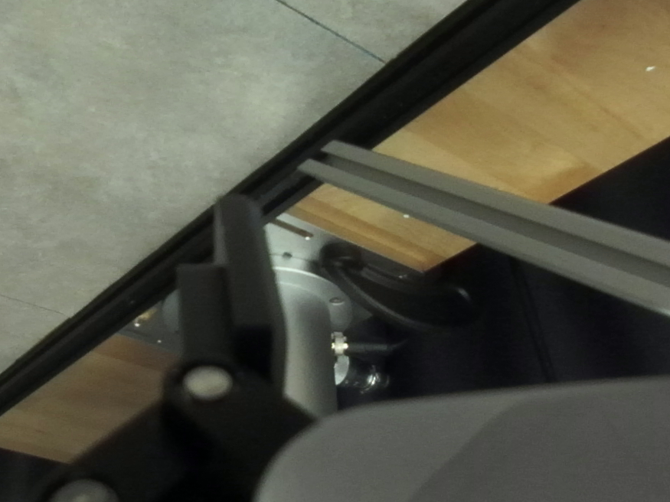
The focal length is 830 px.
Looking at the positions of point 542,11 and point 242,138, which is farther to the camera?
point 242,138

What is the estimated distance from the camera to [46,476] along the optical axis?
839mm

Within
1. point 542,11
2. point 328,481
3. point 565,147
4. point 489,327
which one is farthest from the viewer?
point 489,327

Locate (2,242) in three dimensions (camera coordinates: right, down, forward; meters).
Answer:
(-0.202, -0.005, 0.479)

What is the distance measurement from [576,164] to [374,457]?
409 millimetres

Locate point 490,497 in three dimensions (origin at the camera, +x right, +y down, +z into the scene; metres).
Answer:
(0.013, 0.021, 0.076)

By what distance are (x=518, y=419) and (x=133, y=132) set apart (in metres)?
0.347

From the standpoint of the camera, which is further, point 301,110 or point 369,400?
point 369,400

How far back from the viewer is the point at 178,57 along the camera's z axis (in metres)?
0.361

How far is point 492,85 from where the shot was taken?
0.402 meters

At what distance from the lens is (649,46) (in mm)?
388

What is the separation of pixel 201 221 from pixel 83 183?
0.071 m

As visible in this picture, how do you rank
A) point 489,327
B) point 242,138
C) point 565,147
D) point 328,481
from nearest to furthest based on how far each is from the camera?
point 328,481, point 242,138, point 565,147, point 489,327

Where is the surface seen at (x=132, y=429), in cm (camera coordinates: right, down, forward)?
(-2.6, 2.3, 10.5)

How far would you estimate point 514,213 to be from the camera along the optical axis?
33.6 centimetres

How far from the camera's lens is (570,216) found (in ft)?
1.047

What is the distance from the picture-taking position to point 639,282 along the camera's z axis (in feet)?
0.902

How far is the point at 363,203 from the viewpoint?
49.1 cm

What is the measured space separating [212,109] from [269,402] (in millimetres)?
304

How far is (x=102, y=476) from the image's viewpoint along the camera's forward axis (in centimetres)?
9.6

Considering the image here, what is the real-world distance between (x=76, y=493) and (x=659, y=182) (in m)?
0.560

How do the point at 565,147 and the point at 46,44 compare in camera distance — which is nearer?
the point at 46,44

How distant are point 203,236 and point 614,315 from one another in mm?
315
